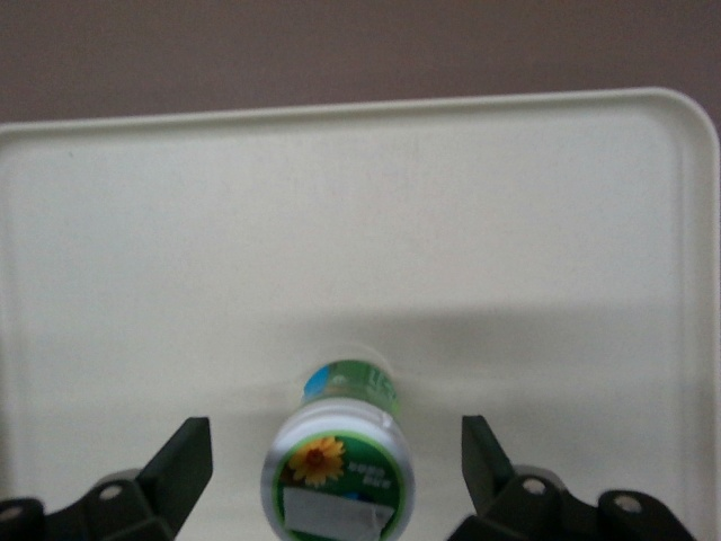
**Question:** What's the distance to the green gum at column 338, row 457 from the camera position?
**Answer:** 14.9 centimeters

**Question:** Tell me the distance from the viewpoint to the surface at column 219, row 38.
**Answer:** 22.9 centimeters

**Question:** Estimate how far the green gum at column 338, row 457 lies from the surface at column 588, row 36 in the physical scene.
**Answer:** 23.8 centimeters

